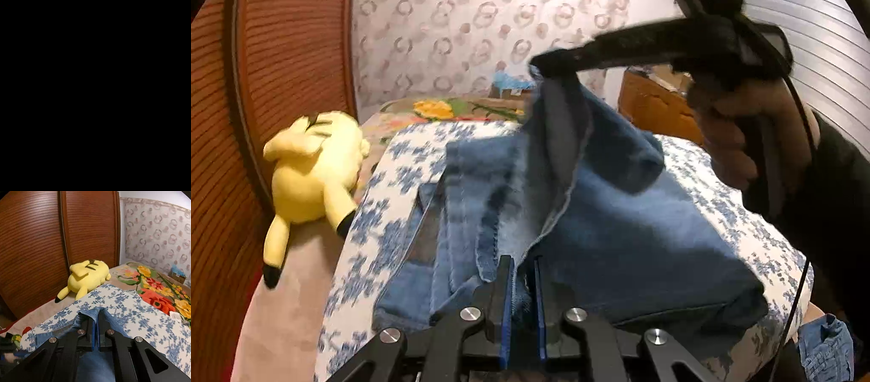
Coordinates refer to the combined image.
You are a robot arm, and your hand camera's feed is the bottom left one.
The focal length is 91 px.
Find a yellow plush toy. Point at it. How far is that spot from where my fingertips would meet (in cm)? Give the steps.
Where the fingertips would meet: at (96, 316), depth ≈ 12.9 cm
Yellow plush toy: at (88, 277), depth ≈ 61.4 cm
Ahead = object depth - fingertip depth = 61.4 - 12.9 = 48.5 cm
Right of the fingertips ≈ -4.6 cm
Down from the fingertips ≈ -13.3 cm
Distance = √(ahead² + right² + down²) = √(48.5² + (-4.6)² + (-13.3)²) = 50.5 cm
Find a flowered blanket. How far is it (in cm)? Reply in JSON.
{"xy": [162, 296], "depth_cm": 73.8}
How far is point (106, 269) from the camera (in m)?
0.76
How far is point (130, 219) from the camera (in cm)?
142.0
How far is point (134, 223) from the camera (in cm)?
140.9
